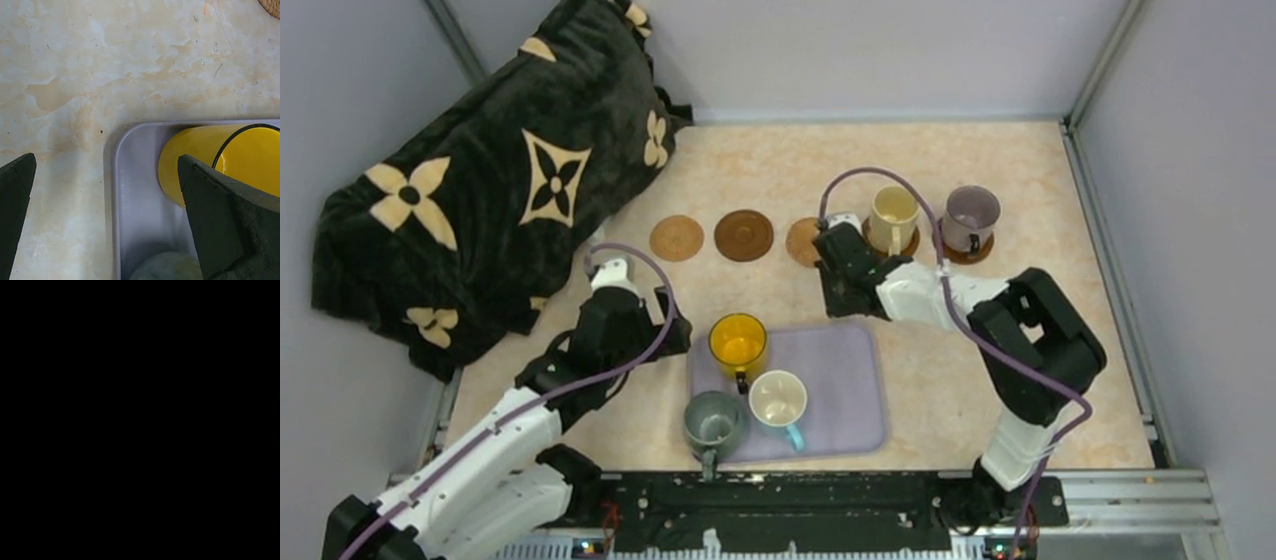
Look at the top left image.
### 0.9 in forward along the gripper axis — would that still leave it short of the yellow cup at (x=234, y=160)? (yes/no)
Yes.

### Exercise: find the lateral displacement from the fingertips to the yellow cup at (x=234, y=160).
5.1 in to the right.

